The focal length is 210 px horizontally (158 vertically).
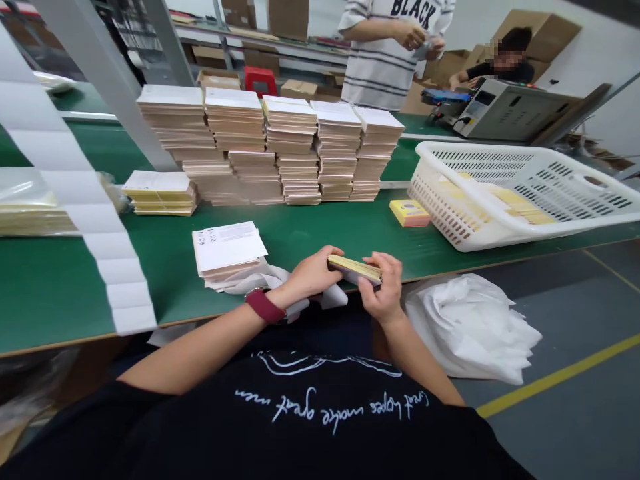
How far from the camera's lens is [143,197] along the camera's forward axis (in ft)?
1.280

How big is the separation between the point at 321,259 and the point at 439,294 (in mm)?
300

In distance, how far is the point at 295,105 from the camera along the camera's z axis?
33.9cm

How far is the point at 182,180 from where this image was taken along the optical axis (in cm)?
40.6

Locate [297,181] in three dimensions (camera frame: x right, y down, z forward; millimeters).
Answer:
(-45, -157, 433)

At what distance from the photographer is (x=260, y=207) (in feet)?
1.601

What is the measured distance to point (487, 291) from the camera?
427 millimetres

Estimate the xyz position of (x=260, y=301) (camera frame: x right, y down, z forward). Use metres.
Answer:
(-0.075, 0.103, 0.276)

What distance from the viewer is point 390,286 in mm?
297

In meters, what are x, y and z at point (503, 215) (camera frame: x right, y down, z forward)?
(0.303, -0.053, 0.319)

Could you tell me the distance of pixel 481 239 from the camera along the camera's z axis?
1.280 feet

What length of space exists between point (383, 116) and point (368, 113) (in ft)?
0.091

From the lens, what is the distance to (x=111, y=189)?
15.77 inches

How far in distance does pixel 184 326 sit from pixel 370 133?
1.786 ft

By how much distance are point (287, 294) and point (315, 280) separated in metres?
0.043

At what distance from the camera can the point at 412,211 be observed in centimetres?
49.3
